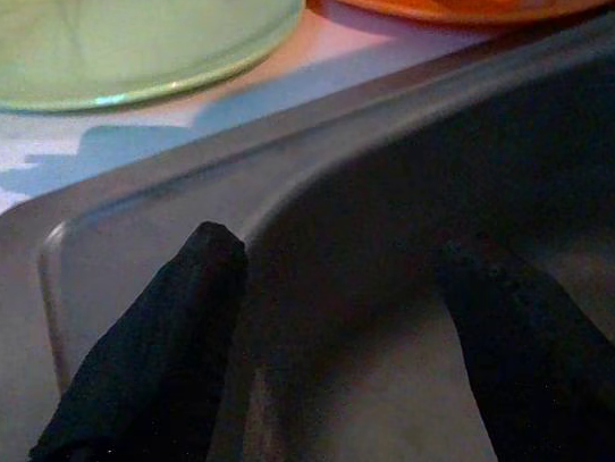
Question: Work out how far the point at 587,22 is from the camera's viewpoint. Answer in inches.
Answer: It's about 9.4 inches away.

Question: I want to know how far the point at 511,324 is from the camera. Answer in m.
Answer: Close to 0.073 meters.

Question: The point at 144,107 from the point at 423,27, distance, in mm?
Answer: ~156 millimeters

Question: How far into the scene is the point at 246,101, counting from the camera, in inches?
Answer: It's roughly 8.0 inches from the lens.

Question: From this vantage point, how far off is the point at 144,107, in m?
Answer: Approximately 0.203 meters.

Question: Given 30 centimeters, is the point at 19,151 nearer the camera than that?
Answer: Yep

